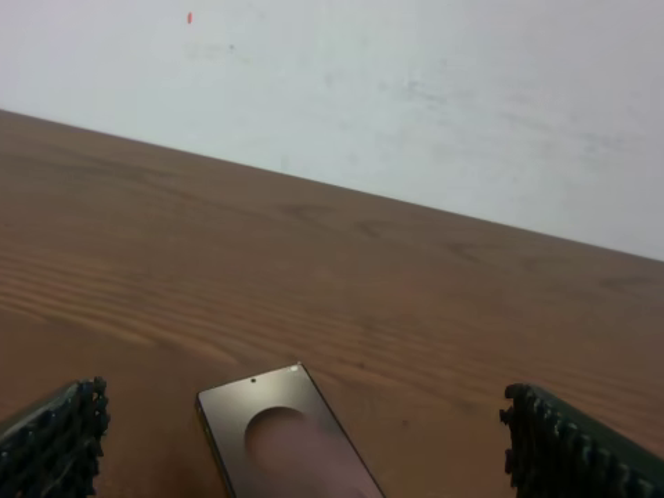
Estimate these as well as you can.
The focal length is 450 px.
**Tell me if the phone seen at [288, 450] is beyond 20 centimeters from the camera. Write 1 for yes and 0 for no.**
1

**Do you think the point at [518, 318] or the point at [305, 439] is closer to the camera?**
point at [305, 439]

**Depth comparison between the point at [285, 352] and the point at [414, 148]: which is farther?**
point at [414, 148]

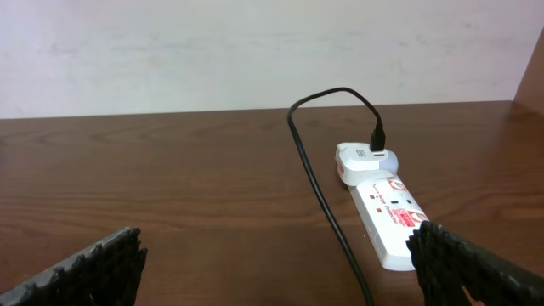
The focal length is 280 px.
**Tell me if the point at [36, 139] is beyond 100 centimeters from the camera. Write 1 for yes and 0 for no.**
0

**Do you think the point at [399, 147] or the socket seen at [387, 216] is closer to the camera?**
socket seen at [387, 216]

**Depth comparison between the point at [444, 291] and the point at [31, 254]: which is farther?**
point at [31, 254]

